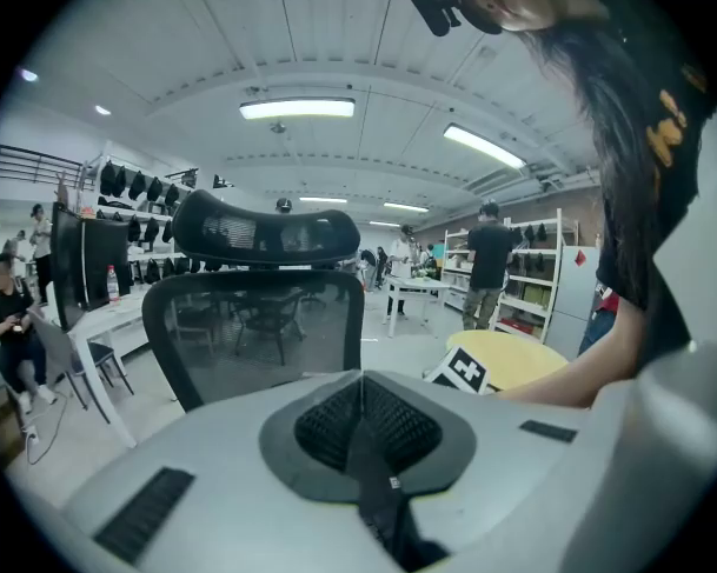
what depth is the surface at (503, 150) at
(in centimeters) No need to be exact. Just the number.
137

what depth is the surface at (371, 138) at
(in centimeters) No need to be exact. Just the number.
216

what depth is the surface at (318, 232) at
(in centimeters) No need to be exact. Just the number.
38

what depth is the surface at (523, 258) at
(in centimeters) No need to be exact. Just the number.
206

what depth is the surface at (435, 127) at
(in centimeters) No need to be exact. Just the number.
172

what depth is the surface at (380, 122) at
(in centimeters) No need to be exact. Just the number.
180

